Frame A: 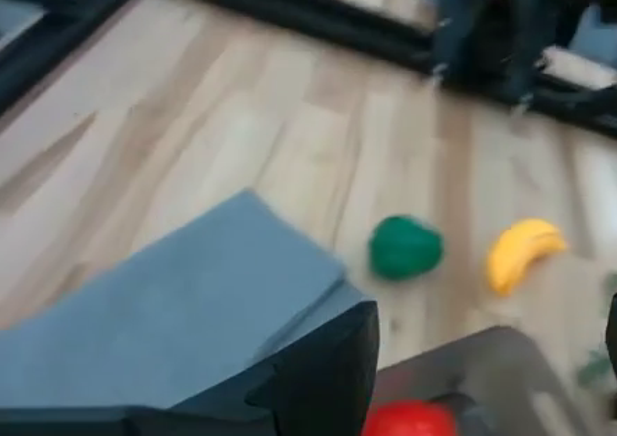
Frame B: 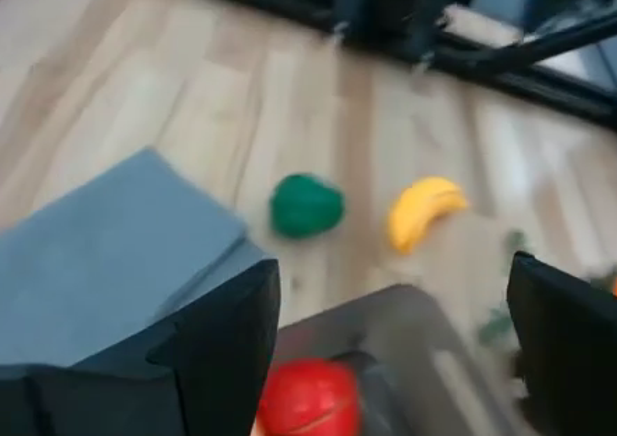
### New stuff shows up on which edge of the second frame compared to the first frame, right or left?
right

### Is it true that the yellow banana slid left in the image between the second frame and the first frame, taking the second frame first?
no

